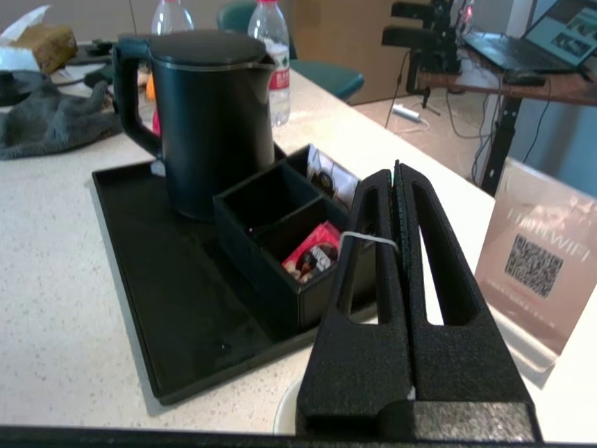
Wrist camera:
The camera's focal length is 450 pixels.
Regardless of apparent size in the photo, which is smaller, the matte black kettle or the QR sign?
the QR sign

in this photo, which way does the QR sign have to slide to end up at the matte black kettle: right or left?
left

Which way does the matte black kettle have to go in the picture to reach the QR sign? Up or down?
down

